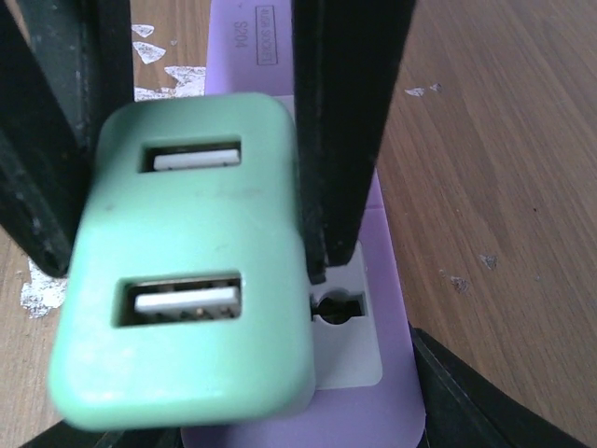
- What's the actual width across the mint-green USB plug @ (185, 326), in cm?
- 2.4 centimeters.
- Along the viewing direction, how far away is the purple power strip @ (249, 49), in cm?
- 12.4 centimeters.
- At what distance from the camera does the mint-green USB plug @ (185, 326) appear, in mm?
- 34 millimeters.
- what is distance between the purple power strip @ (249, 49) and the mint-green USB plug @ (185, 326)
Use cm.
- 11.4 centimeters.
